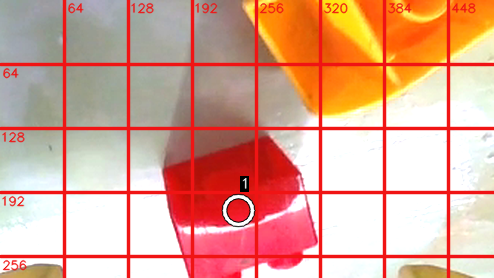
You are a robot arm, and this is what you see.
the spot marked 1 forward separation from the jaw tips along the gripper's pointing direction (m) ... 0.04
